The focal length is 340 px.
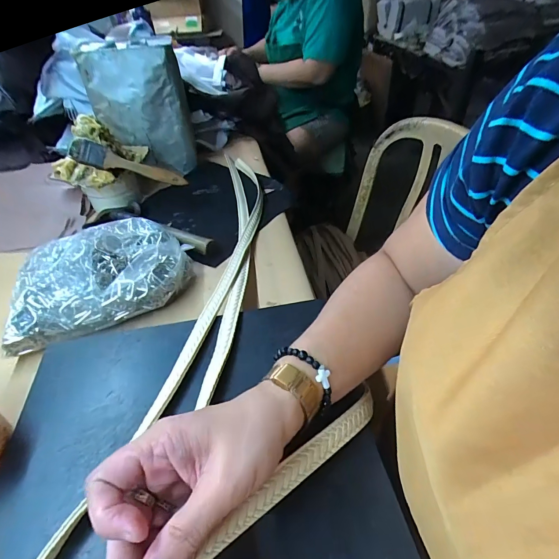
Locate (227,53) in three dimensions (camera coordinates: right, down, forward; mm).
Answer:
(-171, -746, 1139)

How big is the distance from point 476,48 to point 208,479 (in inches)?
77.18

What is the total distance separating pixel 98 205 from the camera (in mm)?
596

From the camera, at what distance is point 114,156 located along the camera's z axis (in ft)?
1.742

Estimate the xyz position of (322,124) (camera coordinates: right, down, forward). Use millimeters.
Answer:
(148, -534, 1187)

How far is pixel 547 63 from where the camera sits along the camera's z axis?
0.170 meters

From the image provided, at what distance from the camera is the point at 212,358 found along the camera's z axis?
13.39 inches

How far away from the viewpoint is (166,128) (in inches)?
24.51

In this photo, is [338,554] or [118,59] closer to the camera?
[338,554]

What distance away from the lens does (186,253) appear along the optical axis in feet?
1.514

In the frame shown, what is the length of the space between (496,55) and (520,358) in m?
1.973

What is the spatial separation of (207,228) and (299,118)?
814mm

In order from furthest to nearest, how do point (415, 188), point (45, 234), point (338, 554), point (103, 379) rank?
point (415, 188) → point (45, 234) → point (103, 379) → point (338, 554)

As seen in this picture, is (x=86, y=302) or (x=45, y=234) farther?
(x=45, y=234)

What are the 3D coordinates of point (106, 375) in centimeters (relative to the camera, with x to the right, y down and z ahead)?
(-16.8, 9.3, 33.4)

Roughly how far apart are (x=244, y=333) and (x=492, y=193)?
254 millimetres

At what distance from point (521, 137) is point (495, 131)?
0.016 meters

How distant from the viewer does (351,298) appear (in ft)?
1.017

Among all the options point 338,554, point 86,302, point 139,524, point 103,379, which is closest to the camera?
point 139,524

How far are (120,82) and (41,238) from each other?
30.2 centimetres

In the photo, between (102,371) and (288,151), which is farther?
(288,151)

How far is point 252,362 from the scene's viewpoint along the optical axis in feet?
1.121

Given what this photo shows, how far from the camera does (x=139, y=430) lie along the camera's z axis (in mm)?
291
